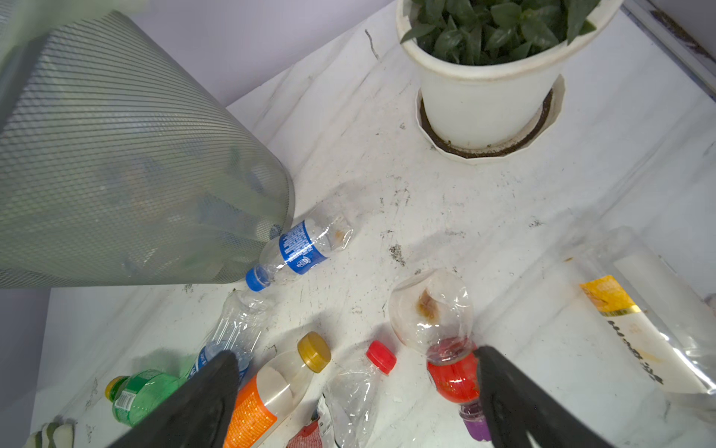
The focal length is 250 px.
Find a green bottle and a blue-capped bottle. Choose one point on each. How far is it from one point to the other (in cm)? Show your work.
Green bottle: at (138, 392), depth ≈ 33.4 cm
Blue-capped bottle: at (319, 237), depth ≈ 29.9 cm
Gap across the image ≈ 31.5 cm
Depth gap = 33.4 - 29.9 = 3.5 cm
Distance = √(gap across the image² + depth gap²) = √(31.5² + 3.5²) = 31.7 cm
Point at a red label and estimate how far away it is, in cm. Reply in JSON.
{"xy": [453, 377], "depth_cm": 22.3}
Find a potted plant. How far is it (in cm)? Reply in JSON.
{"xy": [490, 50], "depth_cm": 19.8}
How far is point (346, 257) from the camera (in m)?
0.34
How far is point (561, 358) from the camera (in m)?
0.24
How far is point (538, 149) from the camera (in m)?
0.29
